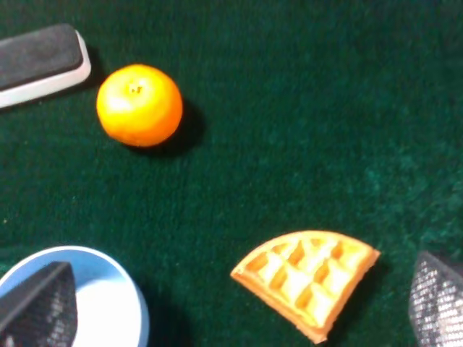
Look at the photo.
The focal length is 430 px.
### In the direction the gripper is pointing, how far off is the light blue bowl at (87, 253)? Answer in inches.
7.1 inches

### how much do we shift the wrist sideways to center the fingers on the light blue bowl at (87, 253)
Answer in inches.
left: 4.3 inches

